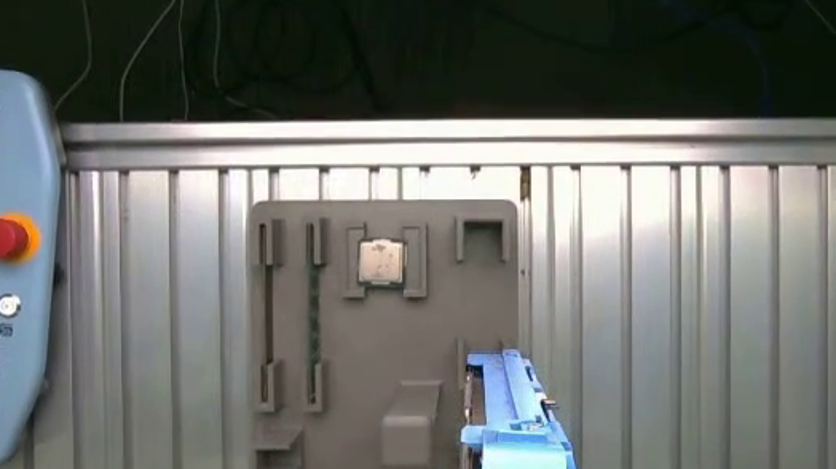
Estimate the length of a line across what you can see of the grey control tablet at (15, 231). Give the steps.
True span ≈ 28.3 cm
Edges: (15, 72), (15, 450)
Span in the image = 450 - 72 = 378 px
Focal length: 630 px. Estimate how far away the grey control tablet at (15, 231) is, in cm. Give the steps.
Depth = focal length * true span / span in the image = 630 * 28.3 / 378 = 47.2 cm
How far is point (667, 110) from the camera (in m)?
1.36
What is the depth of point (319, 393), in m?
0.47
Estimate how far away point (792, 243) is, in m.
0.51
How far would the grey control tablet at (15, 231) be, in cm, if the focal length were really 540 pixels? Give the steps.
Depth = focal length * true span / span in the image = 540 * 28.3 / 378 = 40.4 cm
